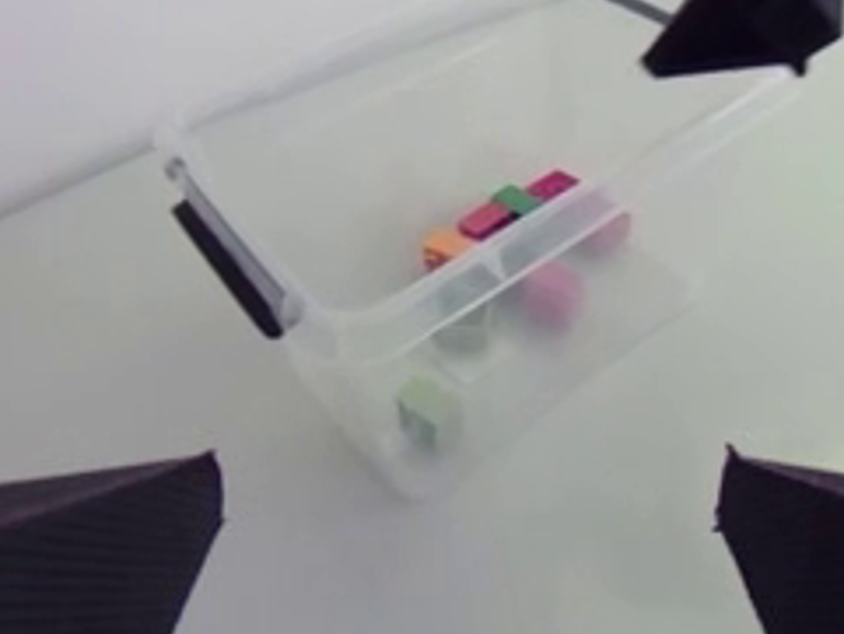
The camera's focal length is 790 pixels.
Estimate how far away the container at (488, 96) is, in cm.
47.1
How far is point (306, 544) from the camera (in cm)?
39.5
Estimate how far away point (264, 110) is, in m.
0.395
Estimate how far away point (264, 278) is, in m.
0.299
